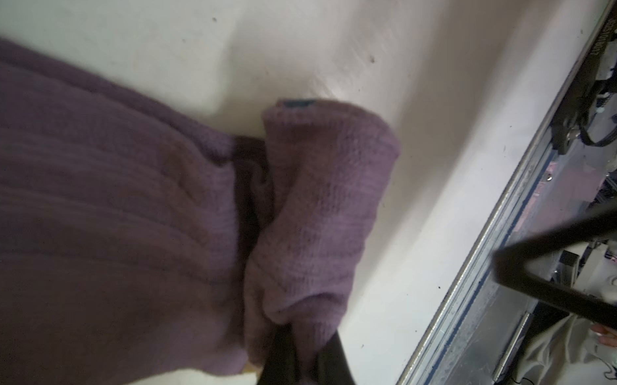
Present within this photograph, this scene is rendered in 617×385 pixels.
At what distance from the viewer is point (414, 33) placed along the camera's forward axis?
0.346ft

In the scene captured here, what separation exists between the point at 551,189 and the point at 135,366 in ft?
1.532

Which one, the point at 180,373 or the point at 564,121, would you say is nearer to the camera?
the point at 180,373

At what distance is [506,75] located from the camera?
164 mm

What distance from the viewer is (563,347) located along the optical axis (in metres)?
0.607

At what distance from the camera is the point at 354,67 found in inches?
3.67

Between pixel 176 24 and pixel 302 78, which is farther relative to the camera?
pixel 302 78

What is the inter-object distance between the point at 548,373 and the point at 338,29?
3.320ft

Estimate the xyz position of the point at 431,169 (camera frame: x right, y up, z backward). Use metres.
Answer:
(0.083, 0.014, -0.148)

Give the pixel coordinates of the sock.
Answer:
(319, 201)

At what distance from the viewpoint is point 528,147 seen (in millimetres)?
232

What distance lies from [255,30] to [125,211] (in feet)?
0.211

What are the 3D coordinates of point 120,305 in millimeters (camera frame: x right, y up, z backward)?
(-58, -32, -66)

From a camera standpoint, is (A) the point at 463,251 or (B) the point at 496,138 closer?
(B) the point at 496,138

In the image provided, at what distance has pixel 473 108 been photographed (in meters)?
0.154

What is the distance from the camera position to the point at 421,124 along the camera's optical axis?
0.421 feet

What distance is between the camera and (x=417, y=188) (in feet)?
0.477

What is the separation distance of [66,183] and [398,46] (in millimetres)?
128
